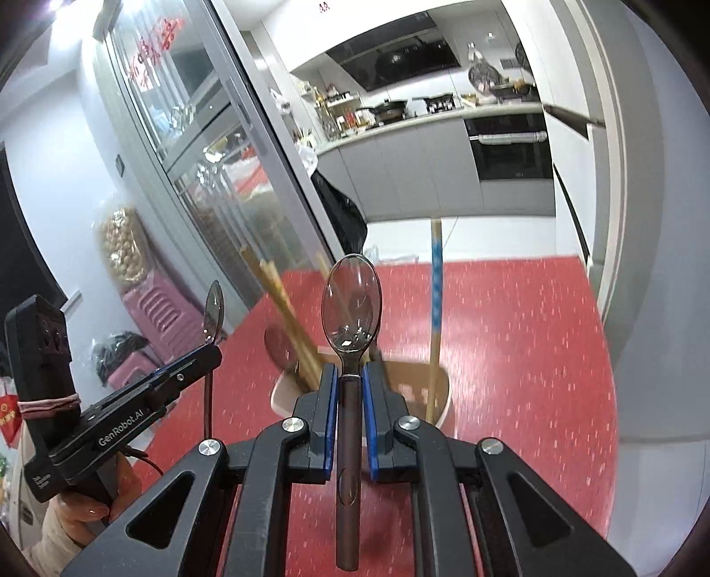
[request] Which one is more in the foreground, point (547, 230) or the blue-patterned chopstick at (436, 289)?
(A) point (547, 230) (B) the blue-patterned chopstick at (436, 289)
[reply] B
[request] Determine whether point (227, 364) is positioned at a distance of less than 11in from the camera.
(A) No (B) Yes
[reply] A
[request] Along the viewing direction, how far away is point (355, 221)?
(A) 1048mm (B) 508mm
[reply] A
